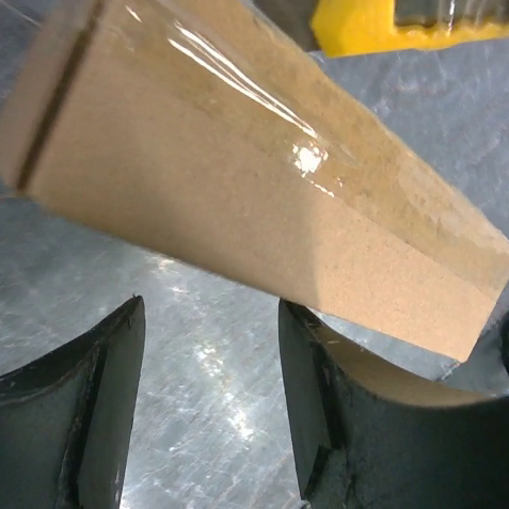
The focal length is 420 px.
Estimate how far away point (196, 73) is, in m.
0.076
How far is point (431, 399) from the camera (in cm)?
6.0
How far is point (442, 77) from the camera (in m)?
0.256
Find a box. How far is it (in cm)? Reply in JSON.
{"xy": [264, 178], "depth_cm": 9.1}
